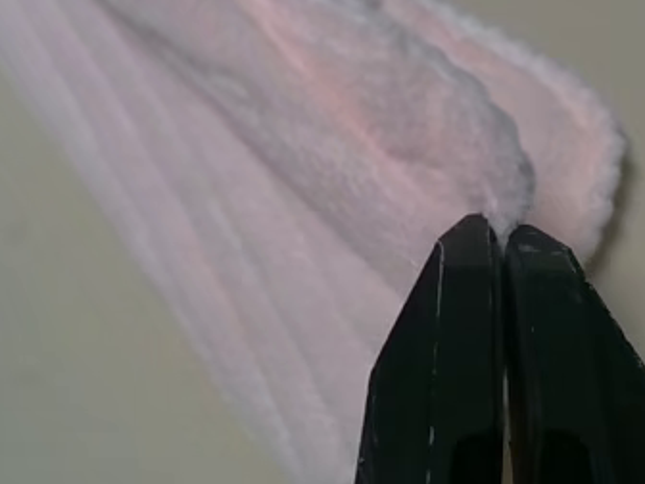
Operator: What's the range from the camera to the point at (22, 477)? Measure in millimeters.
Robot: 185
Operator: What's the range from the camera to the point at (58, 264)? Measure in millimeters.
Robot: 214
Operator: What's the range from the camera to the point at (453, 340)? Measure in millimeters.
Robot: 94
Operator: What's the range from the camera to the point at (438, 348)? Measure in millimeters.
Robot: 93
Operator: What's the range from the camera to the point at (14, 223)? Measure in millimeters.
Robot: 223
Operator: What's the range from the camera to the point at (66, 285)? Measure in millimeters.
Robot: 210
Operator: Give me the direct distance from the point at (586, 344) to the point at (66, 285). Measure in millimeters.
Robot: 155
